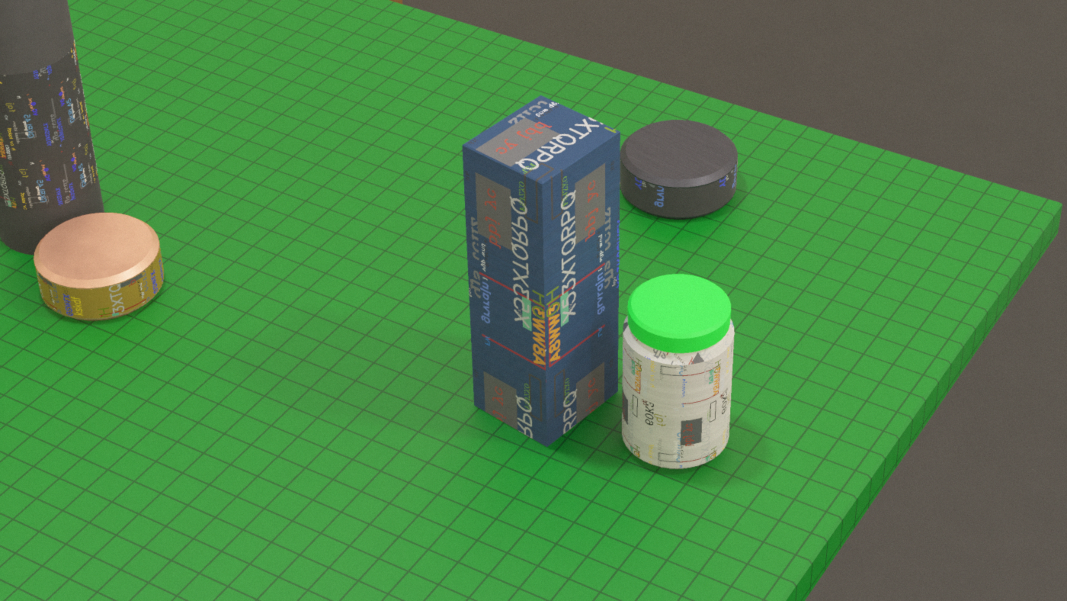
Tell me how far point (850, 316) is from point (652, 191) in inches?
6.89

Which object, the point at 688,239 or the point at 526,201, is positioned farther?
the point at 688,239

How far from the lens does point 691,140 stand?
1.538 meters

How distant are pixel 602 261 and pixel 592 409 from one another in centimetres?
11.3

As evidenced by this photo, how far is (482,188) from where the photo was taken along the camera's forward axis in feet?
4.092

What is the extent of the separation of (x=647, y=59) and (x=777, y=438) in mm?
2112

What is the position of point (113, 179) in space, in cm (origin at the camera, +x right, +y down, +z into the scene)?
(-31.1, -9.0, 157.3)

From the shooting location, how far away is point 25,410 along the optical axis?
1.369 meters

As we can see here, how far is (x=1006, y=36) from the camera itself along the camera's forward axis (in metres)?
3.426

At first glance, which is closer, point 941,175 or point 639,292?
point 639,292

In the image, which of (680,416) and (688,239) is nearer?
(680,416)

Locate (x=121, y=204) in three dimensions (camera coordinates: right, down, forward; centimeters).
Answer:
(-30.1, -7.0, 154.8)

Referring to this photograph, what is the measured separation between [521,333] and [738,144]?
14.61 inches

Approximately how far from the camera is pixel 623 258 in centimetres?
148.6

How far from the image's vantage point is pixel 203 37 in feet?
5.680

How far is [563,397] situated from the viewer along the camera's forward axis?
4.338 ft

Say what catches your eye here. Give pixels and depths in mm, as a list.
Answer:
- can [678, 169]: 1509 mm

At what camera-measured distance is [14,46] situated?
139.6 cm
